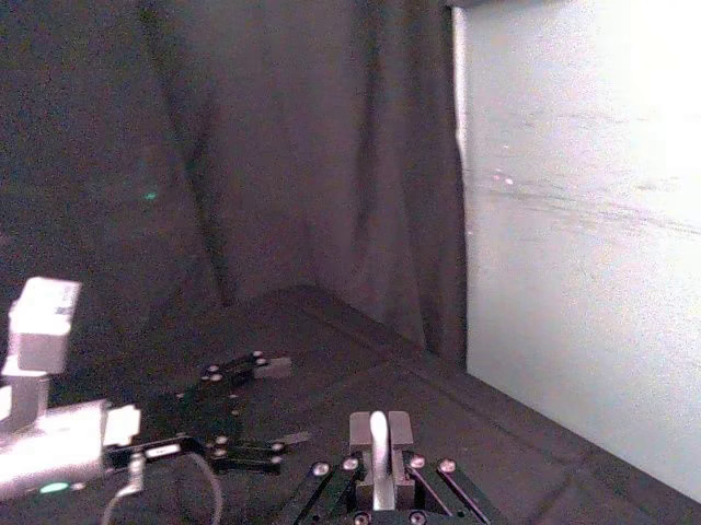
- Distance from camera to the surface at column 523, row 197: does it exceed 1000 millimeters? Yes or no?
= no
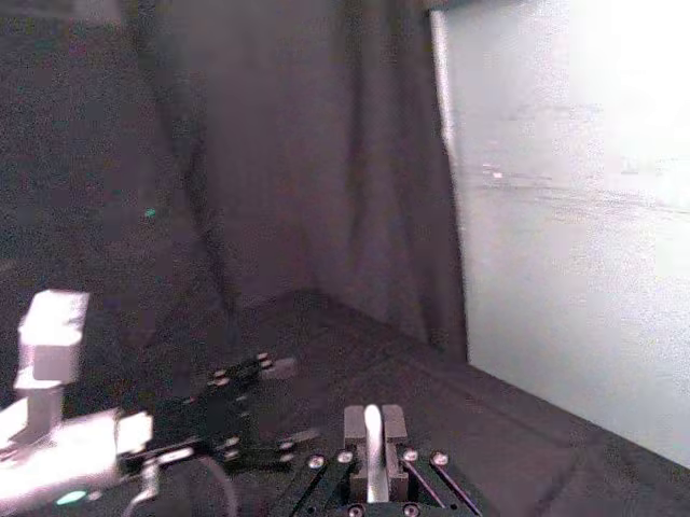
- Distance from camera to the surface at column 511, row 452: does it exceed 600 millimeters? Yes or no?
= no
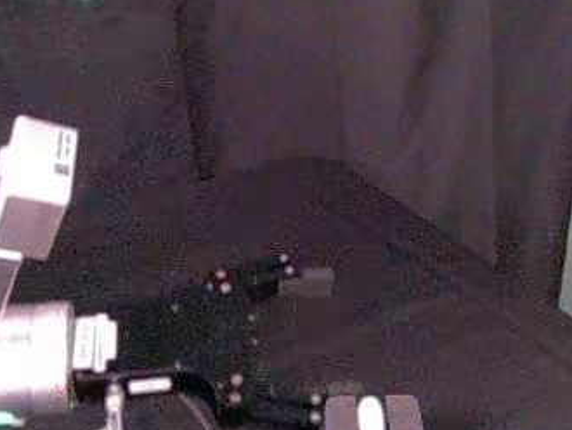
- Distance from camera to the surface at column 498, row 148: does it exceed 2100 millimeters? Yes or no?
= no
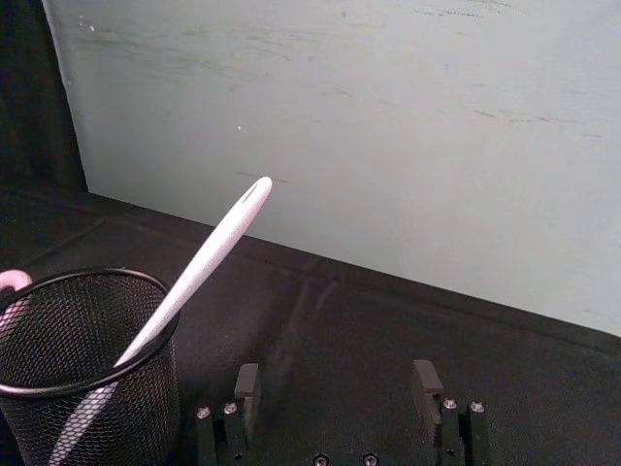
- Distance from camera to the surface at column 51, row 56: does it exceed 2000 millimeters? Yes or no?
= no
